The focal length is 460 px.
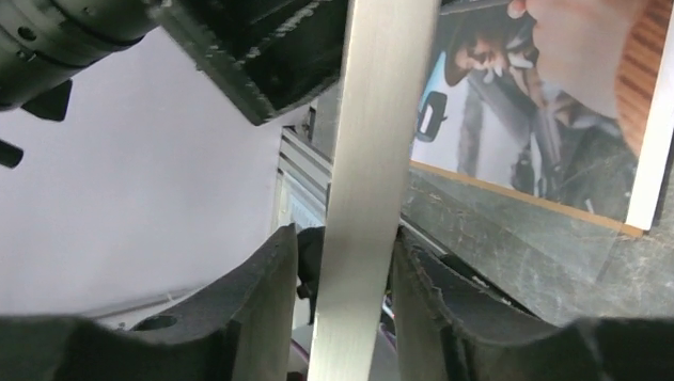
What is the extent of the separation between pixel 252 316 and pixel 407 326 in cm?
4.0

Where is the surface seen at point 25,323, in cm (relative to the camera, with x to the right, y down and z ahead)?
(-2.3, 1.0, 3.4)

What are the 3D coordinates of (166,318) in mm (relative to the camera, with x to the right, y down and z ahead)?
(-28, 21, 77)

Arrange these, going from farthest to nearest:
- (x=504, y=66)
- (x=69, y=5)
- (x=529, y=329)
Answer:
(x=504, y=66) → (x=69, y=5) → (x=529, y=329)

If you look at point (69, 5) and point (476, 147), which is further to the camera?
point (476, 147)

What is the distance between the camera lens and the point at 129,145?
0.626 metres

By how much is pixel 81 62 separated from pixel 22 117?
1.477 feet

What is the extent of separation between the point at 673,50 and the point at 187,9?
0.307 metres

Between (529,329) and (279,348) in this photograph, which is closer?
(529,329)

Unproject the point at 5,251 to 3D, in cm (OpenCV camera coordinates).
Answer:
(-42.5, 7.8, 59.9)

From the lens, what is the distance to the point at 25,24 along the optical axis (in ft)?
0.530

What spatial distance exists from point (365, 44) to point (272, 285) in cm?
5.9

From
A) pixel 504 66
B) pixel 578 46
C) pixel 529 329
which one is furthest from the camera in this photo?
pixel 504 66

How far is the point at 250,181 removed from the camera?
2.499ft

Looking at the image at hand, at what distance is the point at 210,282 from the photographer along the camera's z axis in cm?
80.7

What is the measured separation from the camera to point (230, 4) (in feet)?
0.432

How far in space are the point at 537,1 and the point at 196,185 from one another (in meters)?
0.532

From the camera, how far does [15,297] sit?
2.073ft

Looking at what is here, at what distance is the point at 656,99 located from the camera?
297 millimetres

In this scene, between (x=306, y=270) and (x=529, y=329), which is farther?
(x=306, y=270)

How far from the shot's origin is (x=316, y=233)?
0.492 metres

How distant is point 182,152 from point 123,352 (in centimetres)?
66.6

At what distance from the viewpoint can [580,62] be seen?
0.335 m
